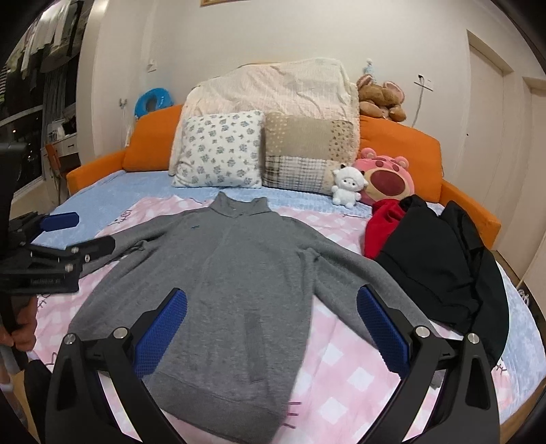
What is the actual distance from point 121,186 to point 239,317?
39.05 inches

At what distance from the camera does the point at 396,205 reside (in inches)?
23.40

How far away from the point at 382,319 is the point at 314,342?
27.6cm

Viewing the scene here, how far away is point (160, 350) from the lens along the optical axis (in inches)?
2.91

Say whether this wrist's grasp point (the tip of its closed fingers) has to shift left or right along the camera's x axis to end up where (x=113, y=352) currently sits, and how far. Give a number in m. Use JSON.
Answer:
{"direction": "left", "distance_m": 0.059}

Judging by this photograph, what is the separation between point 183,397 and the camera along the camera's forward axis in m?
0.197

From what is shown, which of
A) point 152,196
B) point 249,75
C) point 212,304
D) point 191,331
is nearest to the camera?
point 191,331

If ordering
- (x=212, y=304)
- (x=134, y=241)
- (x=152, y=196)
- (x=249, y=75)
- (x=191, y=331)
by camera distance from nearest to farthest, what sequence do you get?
(x=191, y=331) < (x=212, y=304) < (x=134, y=241) < (x=152, y=196) < (x=249, y=75)

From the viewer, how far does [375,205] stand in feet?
2.362

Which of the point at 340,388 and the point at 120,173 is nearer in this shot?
the point at 340,388

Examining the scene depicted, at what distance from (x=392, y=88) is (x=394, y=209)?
968 mm

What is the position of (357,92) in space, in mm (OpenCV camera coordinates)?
(472, -738, 903)

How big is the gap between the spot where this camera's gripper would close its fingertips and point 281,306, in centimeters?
26.0

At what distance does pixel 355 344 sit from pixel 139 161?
4.474ft

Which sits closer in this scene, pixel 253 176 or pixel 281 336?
pixel 281 336

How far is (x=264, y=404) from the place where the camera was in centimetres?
20.4

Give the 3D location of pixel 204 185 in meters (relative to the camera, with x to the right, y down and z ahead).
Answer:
(-0.300, -0.190, 0.904)

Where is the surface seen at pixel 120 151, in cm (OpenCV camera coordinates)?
(-100.8, -51.1, 106.7)

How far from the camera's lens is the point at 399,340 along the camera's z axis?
0.208ft

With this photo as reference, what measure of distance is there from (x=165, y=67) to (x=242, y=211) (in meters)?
1.428

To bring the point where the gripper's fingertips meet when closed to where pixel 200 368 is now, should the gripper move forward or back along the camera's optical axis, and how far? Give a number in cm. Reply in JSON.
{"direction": "forward", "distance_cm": 11.4}

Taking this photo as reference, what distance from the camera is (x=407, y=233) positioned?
45.0 cm

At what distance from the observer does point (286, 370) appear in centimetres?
25.5

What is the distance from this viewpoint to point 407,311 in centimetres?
33.0

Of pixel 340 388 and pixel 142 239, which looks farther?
pixel 142 239

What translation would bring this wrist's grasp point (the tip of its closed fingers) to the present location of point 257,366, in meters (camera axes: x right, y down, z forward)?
(-0.022, 0.168, 0.132)

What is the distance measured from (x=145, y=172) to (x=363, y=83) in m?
1.382
